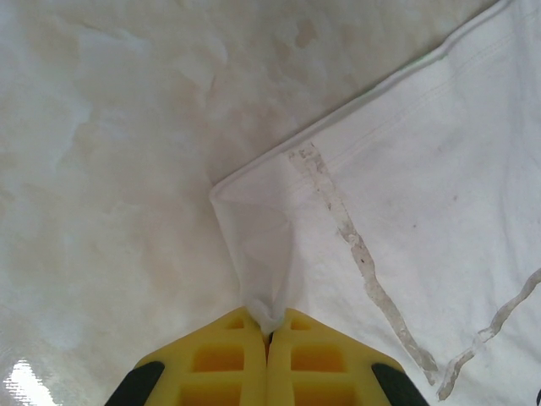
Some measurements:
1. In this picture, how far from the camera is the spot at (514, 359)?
245 millimetres
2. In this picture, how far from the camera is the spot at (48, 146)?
124 millimetres
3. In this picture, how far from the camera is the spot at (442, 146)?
198 millimetres
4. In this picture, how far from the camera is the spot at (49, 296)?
129 millimetres
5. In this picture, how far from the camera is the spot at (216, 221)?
151 millimetres
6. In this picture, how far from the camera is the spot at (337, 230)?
175 millimetres
